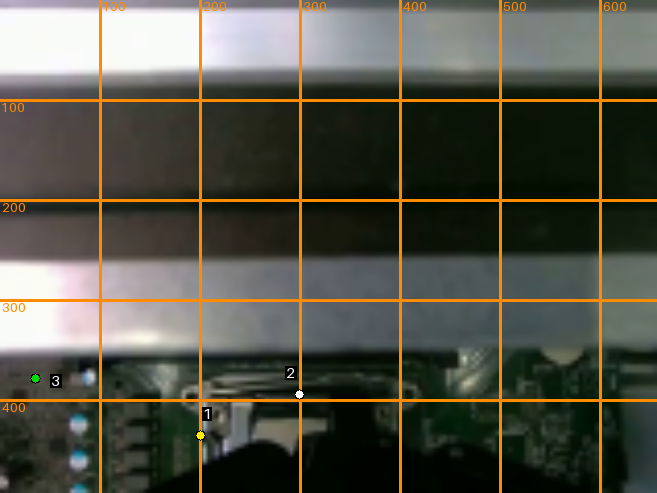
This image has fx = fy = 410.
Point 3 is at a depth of 17cm.
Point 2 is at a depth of 17cm.
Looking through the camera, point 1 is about 18cm away.
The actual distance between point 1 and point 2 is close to 5cm.
